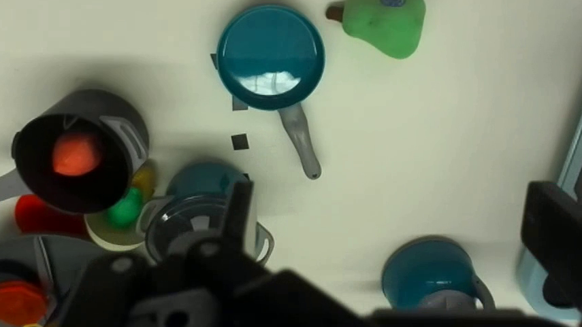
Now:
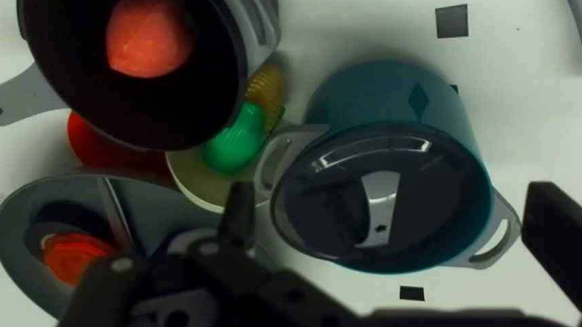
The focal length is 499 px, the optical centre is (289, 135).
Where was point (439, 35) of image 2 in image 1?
[234, 148]
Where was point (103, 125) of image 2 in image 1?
[51, 202]
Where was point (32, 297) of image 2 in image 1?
out of view
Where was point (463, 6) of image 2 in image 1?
[244, 134]
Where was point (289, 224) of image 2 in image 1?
[156, 250]
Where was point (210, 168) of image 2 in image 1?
[111, 224]
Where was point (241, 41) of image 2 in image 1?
[129, 156]
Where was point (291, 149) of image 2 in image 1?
[155, 209]
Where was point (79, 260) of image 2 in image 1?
[15, 299]
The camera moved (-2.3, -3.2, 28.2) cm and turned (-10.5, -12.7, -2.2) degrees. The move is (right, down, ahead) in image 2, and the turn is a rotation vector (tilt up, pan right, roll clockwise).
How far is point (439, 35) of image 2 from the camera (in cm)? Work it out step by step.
Same point in image 1: (234, 148)
Lens distortion: small
Without the rotation = (234, 148) rotated by (10.5, 12.7, 2.2) degrees = (347, 56)
Parallax in x = 347 - 439 = -92 px
Pixels from centre = 347 - 289 = 58 px
Depth = (focal length * move right - pixels from centre * move ahead) / parallax = (499 * (-2.3) - 58 * 28.2) / (-92) = (-1147.7 - 1635.6) / (-92) = -2783.3 / (-92) = 30.3 cm
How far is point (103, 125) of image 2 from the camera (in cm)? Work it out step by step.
Same point in image 1: (51, 202)
Lens distortion: small
Without the rotation = (51, 202) rotated by (10.5, 12.7, 2.2) degrees = (176, 102)
Parallax in x = 176 - 103 = 73 px
Pixels from centre = 176 - 289 = -113 px
Depth = (focal length * move right - pixels from centre * move ahead) / parallax = (499 * (-2.3) - (-113) * 28.2) / 73 = (-1147.7 - (-3186.6)) / 73 = 2038.9 / 73 = 27.9 cm
